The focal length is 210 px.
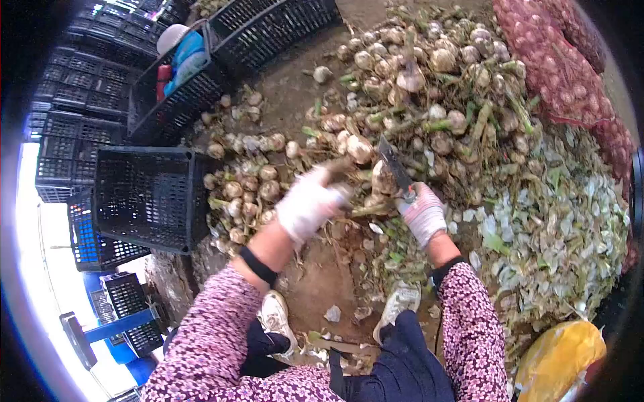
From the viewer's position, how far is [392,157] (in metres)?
0.372

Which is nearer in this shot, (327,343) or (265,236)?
(265,236)

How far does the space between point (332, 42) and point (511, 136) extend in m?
0.632

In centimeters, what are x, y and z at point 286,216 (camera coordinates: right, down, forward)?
(-6.5, 2.6, 29.3)

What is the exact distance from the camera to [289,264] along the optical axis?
2.004 ft

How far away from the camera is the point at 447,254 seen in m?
0.326

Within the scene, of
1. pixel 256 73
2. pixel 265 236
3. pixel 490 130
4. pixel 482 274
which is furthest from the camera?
pixel 256 73

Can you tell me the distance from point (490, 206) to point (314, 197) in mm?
498

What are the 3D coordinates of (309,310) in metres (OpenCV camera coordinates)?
(-0.072, 0.361, 0.593)

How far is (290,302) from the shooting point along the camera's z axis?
612 millimetres

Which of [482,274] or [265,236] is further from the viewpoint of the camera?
[482,274]

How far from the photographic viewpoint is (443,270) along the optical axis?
0.330 meters

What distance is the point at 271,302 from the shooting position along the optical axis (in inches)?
23.19

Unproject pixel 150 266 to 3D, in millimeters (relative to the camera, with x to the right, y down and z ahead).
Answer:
(-926, 351, 703)

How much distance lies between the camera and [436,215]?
35.9 cm

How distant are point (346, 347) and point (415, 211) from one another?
49.7cm

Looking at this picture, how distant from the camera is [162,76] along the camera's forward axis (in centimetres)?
46.5

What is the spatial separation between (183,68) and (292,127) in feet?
1.559

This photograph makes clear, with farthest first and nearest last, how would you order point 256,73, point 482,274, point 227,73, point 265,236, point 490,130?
1. point 256,73
2. point 227,73
3. point 482,274
4. point 490,130
5. point 265,236

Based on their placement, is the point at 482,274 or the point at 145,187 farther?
the point at 145,187

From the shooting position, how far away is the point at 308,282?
0.593 metres

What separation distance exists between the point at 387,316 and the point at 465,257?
272 millimetres

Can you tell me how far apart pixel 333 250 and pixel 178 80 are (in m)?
0.761
